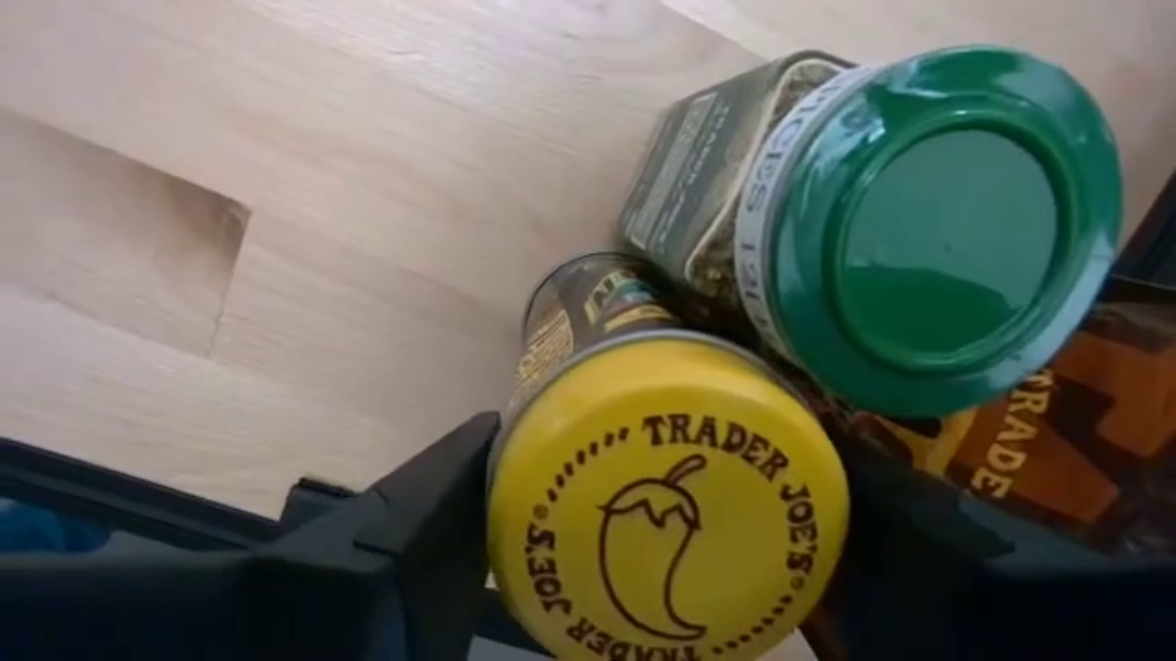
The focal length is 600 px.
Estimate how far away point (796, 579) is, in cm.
7.8
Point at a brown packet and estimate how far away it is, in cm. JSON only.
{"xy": [1059, 452], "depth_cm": 8.6}
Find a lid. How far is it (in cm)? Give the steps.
Position in the image: (671, 496)
Edge pixels: (489, 498), (848, 498)
Span in pixels = 848 − 489 = 359 px
Physical span ≈ 4.6 cm
Distance = focal length × physical span / span in pixels = 600 × 4.6 / 359 = 7.7 cm
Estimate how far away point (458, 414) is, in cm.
18.4
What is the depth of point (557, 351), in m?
0.105
